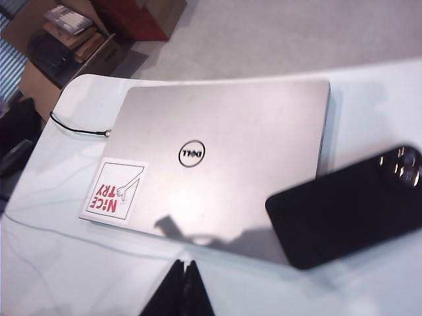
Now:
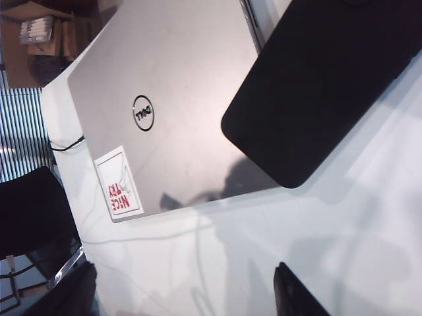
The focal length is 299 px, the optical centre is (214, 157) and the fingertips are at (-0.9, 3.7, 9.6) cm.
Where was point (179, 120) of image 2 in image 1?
[223, 177]
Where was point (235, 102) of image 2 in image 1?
[289, 192]
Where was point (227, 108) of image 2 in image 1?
[280, 193]
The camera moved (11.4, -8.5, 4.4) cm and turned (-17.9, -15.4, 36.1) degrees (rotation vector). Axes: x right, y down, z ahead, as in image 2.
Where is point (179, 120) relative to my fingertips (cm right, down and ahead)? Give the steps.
In image 1: (223, 177)
Lens distortion: small
Corrected for the turn = (223, 177) rotated by (17.9, 15.4, -36.1) degrees = (284, 50)
Disparity in x = 284 - 179 = 105 px
Pixels from centre = 284 - 214 = 70 px
Depth = (focal length * move right - pixels from centre * move ahead) / disparity = (299 * 11.4 - 70 * 4.4) / 105 = (3408.6 - 308) / 105 = 3100.6 / 105 = 29.5 cm
Right of the camera = (x - centre x) * depth / focal length = (179 - 214) * 29.5 / 299 = -3.5 cm
Down from the camera = (y - centre y) * depth / focal length = (120 - 157) * 29.5 / 299 = -3.7 cm
Offset = (right, down, depth) - fingertips = (-3.5, -3.7, 29.5) - (-0.9, 3.7, 9.6) = (-2.6, -7.4, 19.9) cm
Between the fingers? no
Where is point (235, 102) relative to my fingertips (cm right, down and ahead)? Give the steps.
In image 1: (289, 192)
Lens distortion: small
Corrected for the turn = (289, 192) rotated by (17.9, 15.4, -36.1) degrees = (359, 15)
Disparity in x = 359 - 235 = 124 px
Pixels from centre = 359 - 214 = 145 px
Depth = (focal length * move right - pixels from centre * move ahead) / disparity = (299 * 11.4 - 145 * 4.4) / 124 = (3408.6 - 638) / 124 = 2770.6 / 124 = 22.3 cm
Right of the camera = (x - centre x) * depth / focal length = (235 - 214) * 22.3 / 299 = 1.6 cm
Down from the camera = (y - centre y) * depth / focal length = (102 - 157) * 22.3 / 299 = -4.1 cm
Offset = (right, down, depth) - fingertips = (1.6, -4.1, 22.3) - (-0.9, 3.7, 9.6) = (2.5, -7.8, 12.7) cm
Between the fingers? no
